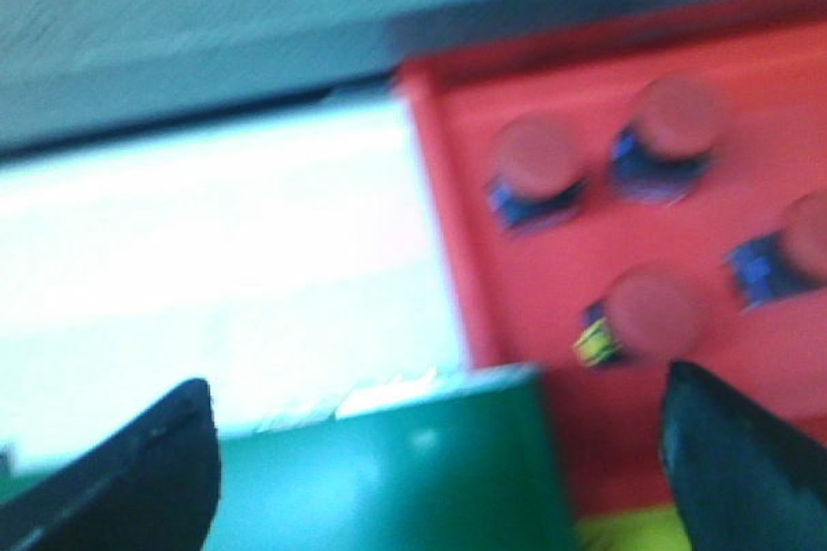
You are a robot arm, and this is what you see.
> Sideways and up-down adjustment to point the claw at the yellow tray at (x=635, y=546) (inches)?
3 inches right, 6 inches down
> Compared with the jaws, is the red tray at (x=764, y=187) on the left or the right?
Right
> fingertips to the red tray at (x=764, y=187), forward component along the gripper's pointing direction only (inches)?
9 inches
> Report the distance the yellow tray at (x=635, y=546) lies ahead of the fingertips along the gripper's heading. Use inches.
5 inches
